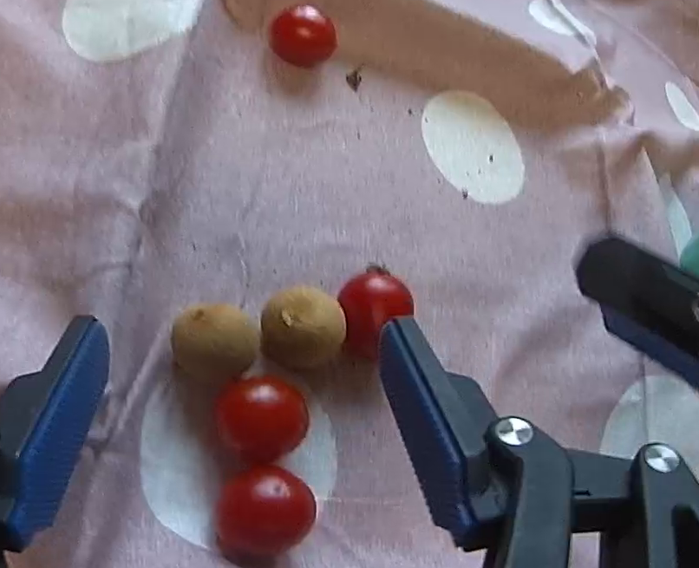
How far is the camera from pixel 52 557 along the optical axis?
10.1 centimetres

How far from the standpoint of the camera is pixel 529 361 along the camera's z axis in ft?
0.746

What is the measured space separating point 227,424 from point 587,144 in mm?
258

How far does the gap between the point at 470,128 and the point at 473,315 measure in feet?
0.347

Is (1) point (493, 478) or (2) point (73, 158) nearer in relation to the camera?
(1) point (493, 478)

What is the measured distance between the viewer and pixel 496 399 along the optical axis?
0.211m

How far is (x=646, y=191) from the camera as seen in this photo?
0.921 ft

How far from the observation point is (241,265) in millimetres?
186

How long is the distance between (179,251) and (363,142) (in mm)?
101

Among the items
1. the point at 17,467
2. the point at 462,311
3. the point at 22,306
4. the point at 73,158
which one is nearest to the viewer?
the point at 17,467

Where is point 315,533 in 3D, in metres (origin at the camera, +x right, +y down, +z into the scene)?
(-0.008, 0.082, 0.161)

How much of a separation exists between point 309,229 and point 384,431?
0.267 feet

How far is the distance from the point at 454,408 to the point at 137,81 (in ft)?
0.481

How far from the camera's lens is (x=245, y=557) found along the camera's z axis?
0.139 meters

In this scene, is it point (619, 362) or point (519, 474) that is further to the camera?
point (619, 362)

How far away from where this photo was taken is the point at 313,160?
21.7 cm

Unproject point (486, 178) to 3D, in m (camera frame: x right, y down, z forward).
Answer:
(0.071, -0.051, 0.261)

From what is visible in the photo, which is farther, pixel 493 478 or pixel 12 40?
pixel 12 40

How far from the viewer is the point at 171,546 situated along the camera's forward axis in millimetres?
132

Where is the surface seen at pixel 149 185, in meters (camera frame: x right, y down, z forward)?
(-0.059, -0.029, 0.149)

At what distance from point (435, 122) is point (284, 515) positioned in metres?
0.199

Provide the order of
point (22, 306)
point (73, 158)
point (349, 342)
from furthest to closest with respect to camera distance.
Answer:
point (349, 342), point (73, 158), point (22, 306)

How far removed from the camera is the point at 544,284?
0.817 feet
